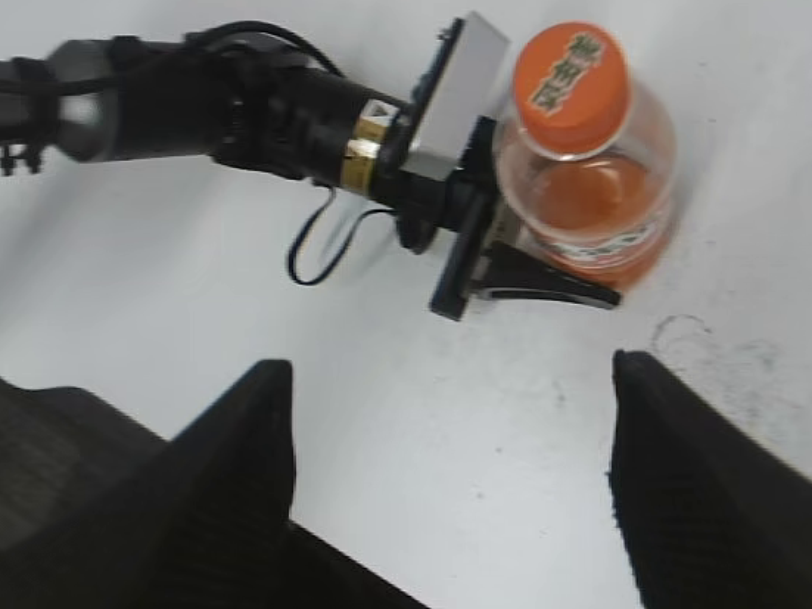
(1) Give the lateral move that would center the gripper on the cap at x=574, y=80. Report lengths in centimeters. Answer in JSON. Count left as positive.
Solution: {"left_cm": -3.1}
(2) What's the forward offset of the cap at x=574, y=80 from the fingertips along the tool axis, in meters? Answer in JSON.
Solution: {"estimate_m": 0.081}
